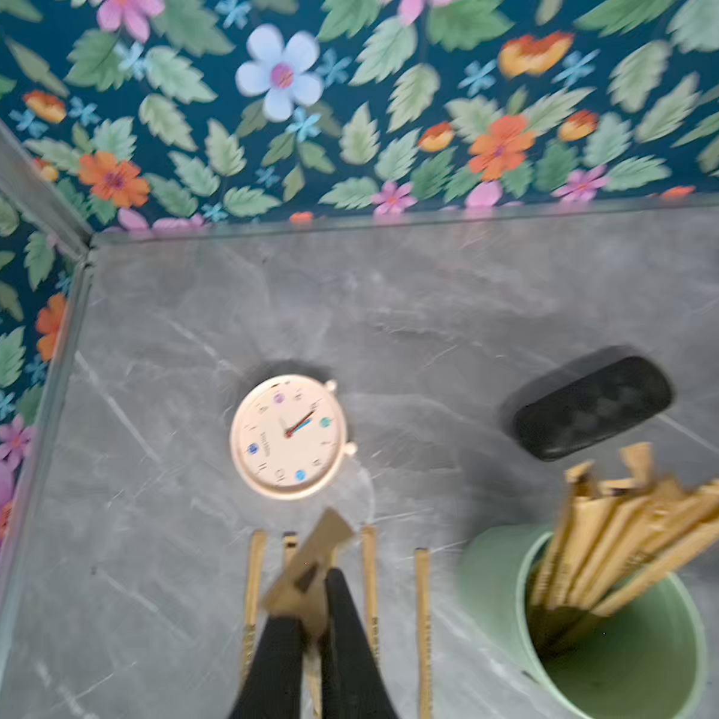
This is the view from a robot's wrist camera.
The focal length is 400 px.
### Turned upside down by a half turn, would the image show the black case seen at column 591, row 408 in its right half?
no

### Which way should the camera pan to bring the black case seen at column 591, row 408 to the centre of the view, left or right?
right

